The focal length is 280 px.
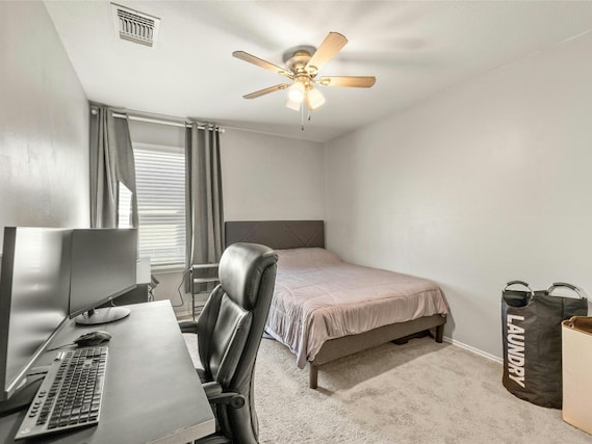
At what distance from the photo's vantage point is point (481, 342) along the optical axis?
8.37ft

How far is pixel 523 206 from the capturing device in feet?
7.37

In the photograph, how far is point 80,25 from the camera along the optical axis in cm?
191

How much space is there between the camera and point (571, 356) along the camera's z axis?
65.0 inches

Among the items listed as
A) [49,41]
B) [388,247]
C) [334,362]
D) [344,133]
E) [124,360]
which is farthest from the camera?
[344,133]

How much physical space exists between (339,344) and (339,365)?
0.40 m

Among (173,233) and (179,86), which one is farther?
(173,233)

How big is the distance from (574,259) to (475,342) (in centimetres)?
112

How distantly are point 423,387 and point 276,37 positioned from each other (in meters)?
2.80

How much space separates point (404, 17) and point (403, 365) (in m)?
2.66

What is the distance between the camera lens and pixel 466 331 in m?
2.67

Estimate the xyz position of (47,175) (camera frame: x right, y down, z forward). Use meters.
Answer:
(-1.41, -0.27, 1.66)

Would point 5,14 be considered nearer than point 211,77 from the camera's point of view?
Yes

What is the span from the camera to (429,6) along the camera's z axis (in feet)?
5.58

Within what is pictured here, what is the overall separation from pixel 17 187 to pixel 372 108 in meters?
3.15

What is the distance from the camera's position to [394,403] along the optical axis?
1.93 metres

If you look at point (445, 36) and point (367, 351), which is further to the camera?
point (367, 351)

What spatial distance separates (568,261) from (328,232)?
121 inches

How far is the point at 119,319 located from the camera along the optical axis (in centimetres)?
155

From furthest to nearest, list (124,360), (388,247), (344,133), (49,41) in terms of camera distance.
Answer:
1. (344,133)
2. (388,247)
3. (49,41)
4. (124,360)

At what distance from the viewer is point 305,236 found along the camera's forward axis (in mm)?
4548

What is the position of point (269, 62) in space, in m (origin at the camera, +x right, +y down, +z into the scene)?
(-0.19, -1.22, 2.16)

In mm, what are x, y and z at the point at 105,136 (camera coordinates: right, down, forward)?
(-2119, -954, 3226)
